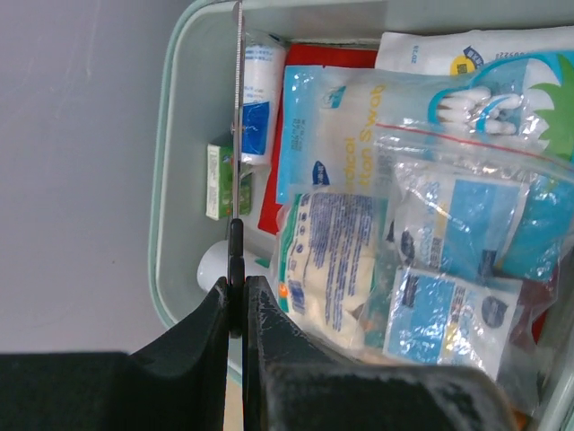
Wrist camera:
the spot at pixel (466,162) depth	16.2cm
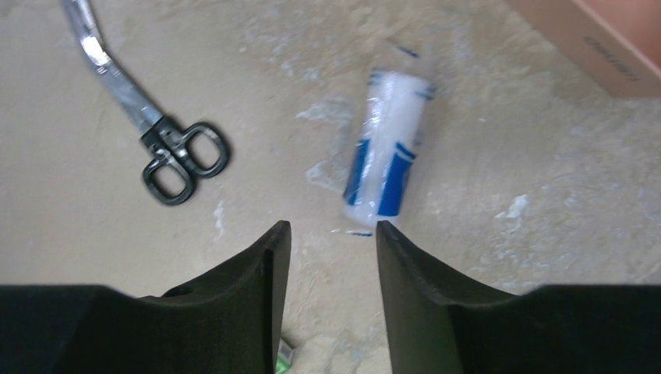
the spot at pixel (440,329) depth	6.1cm
